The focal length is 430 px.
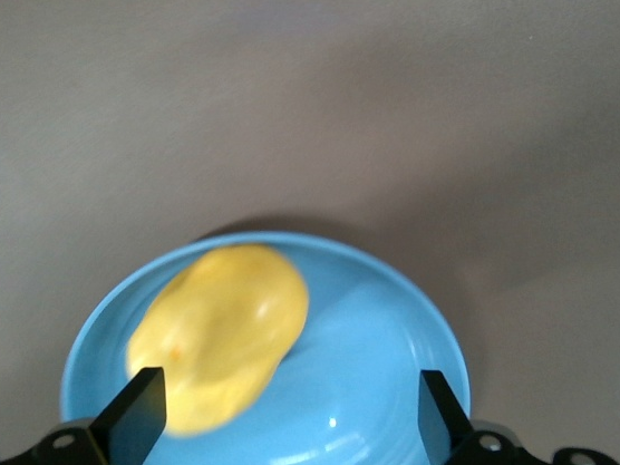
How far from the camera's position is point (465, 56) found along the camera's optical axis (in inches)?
7.30

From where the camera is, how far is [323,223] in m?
0.21

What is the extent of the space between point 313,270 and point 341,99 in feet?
0.26

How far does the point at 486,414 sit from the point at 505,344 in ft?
0.15

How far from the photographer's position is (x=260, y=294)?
0.563 ft

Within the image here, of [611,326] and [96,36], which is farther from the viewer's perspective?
[611,326]

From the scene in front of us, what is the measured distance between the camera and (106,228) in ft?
0.69

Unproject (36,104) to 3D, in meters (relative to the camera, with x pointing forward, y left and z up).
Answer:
(0.193, 0.122, 0.057)

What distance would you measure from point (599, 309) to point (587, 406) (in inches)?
2.45

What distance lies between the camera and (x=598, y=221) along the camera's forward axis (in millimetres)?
208

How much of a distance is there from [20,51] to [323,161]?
13.9 centimetres

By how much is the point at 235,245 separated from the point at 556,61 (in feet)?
0.54

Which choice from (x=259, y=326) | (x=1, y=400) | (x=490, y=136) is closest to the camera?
(x=259, y=326)

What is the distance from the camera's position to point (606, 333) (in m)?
0.23

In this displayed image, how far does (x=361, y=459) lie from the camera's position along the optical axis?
0.25 m

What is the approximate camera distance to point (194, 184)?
0.667 feet

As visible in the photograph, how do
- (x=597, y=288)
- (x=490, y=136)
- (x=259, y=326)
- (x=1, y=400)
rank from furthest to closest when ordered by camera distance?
1. (x=1, y=400)
2. (x=597, y=288)
3. (x=490, y=136)
4. (x=259, y=326)

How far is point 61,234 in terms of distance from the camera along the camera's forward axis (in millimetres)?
212

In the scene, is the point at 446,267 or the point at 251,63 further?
the point at 446,267

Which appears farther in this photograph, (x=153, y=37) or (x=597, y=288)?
(x=597, y=288)

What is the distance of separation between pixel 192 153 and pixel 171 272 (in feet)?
0.18

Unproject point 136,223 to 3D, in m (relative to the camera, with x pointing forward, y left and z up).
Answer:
(0.210, 0.083, 0.004)

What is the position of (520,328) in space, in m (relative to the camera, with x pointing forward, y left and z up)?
(0.227, -0.112, -0.051)
